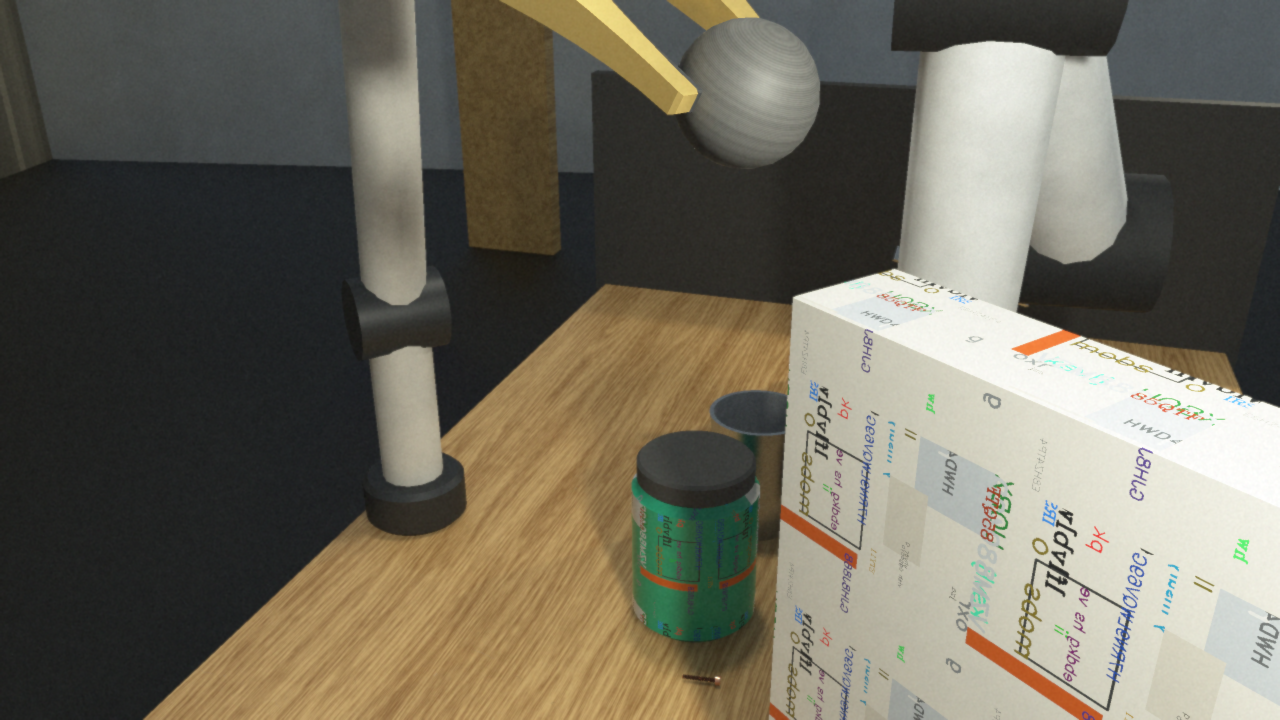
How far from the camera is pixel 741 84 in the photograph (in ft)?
0.88

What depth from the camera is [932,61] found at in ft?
1.77

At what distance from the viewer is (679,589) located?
63.9 centimetres

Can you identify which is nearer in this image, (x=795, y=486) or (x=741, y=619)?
(x=795, y=486)

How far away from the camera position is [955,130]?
548 millimetres

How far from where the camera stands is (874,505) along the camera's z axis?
1.282 feet

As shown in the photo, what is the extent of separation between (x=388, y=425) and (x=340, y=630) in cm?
14.7

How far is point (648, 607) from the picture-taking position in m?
0.66

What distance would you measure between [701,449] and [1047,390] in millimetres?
343

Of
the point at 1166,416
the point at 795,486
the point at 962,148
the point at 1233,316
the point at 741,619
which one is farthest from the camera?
the point at 1233,316

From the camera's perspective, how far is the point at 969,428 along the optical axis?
1.127ft

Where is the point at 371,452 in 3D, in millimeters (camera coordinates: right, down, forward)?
(-543, 187, 2141)

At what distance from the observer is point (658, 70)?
0.884 ft

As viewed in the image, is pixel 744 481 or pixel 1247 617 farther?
pixel 744 481

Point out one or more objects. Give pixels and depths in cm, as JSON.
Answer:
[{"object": "jar", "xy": [694, 535], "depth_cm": 62.2}]

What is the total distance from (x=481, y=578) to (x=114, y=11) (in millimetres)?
4261

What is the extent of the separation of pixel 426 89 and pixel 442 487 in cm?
364.6

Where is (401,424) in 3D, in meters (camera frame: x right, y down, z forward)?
(-0.168, 0.045, 0.747)
